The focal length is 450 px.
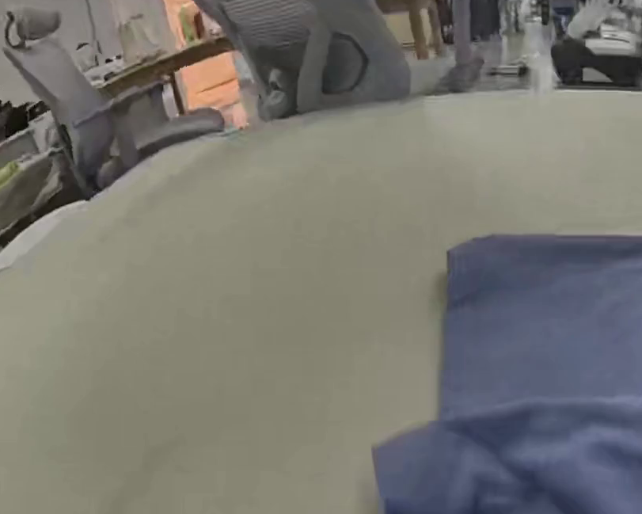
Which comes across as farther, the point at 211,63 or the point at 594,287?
the point at 211,63

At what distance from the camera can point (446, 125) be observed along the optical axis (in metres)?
0.629

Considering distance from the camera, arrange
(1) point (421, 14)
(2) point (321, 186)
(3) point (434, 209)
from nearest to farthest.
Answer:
1. (3) point (434, 209)
2. (2) point (321, 186)
3. (1) point (421, 14)

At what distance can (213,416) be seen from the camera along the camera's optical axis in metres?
0.243

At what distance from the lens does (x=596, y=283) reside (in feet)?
0.747

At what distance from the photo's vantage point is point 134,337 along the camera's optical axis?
1.141 feet

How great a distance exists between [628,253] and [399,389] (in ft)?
0.578

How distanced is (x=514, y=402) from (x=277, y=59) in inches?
37.13

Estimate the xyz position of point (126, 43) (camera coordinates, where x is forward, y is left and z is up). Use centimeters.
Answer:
(190.6, 96.4, 97.1)

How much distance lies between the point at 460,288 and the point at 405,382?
3.01 inches

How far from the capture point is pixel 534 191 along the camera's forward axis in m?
0.374

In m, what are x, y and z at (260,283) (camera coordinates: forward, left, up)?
(0.356, 0.047, -0.020)

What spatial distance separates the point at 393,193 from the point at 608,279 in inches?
9.75

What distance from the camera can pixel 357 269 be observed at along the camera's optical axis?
33.0 cm

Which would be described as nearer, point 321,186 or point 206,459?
point 206,459

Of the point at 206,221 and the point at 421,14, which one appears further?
the point at 421,14

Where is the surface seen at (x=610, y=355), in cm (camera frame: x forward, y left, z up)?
(18.1, -13.8, -4.7)

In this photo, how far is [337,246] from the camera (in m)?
0.372

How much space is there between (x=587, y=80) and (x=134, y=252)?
3391mm

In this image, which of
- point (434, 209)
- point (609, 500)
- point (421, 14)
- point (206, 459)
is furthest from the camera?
point (421, 14)

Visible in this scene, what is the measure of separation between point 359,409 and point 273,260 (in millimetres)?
195

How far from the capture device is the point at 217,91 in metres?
6.782

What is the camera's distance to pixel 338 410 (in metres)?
0.217
